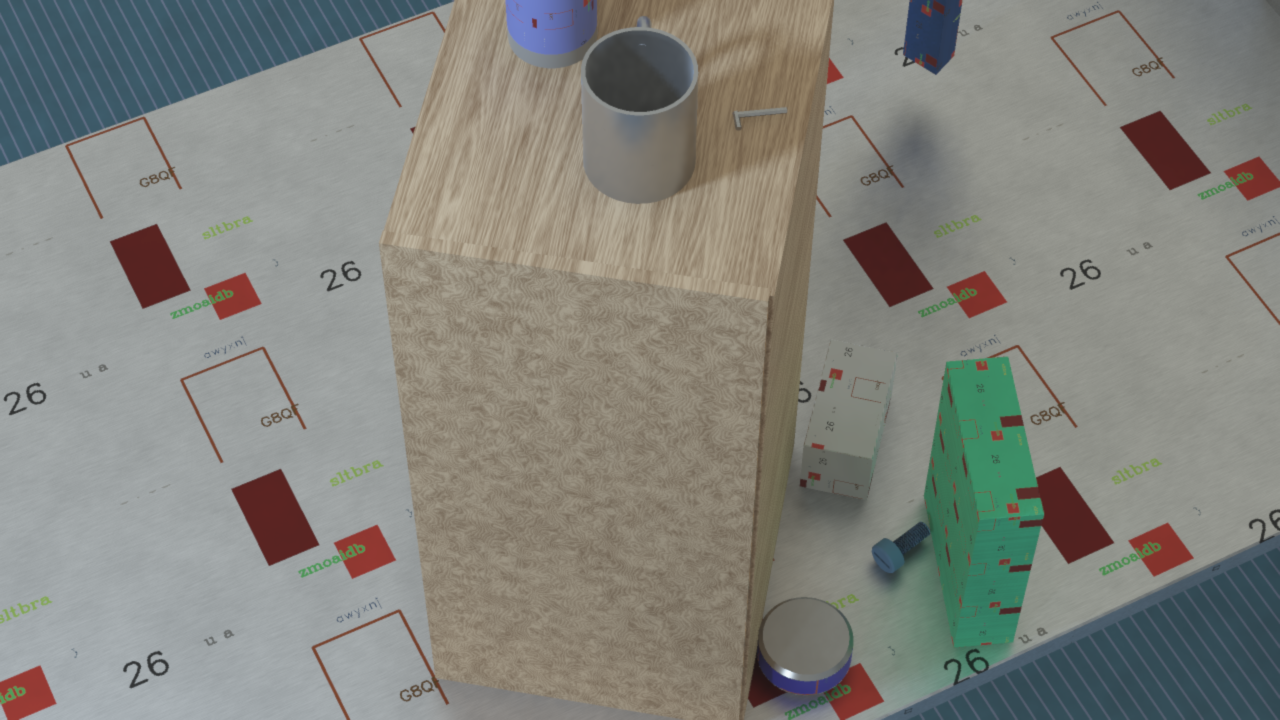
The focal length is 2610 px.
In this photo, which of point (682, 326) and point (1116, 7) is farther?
point (1116, 7)

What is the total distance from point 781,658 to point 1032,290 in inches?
19.98

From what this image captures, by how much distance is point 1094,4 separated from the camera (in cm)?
280.9

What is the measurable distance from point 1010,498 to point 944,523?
0.166 m

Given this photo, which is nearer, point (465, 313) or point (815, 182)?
point (465, 313)

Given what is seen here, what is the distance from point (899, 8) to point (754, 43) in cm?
90.9

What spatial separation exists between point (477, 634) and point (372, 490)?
0.826 feet

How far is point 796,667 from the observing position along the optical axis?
90.70 inches

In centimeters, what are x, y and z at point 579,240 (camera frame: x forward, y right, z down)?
(182.2, -4.2, -8.3)

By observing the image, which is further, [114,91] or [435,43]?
[114,91]

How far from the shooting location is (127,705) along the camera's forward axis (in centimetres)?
232.0

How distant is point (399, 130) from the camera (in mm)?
2706

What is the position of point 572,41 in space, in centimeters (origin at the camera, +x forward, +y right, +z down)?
(189.6, -4.9, -23.1)

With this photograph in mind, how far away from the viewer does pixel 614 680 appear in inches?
89.67

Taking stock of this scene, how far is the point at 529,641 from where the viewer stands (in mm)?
2249

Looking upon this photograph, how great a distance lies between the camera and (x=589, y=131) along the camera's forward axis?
180.7 centimetres

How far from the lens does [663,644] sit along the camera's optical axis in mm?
2209
